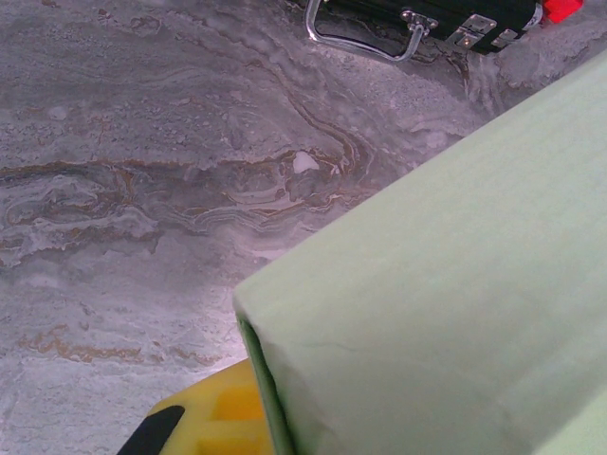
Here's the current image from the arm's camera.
1. From where this photo was taken, how far away is the silver handle located at 414,36? Tell me briefly.
325 millimetres or so.
2. Say which is more distant from the camera: the spot at 513,65 or the spot at 90,313. Tell me briefly.
Looks like the spot at 513,65.
3. Okay, the spot at 303,136 versus the spot at 232,395: which one's closer to the camera? Answer in a sentence.
The spot at 232,395 is in front.
4. Tell me the distance from the camera to the spot at 20,188. Tell me briefly.
Roughly 244 millimetres from the viewpoint.
5. Depth estimate for the spot at 64,49, please. Tell me briefly.
263 millimetres, roughly.
6. Check whether the distance from the camera to the spot at 227,253 exceeds 400 millimetres. Write 1 for yes and 0 for no.
0
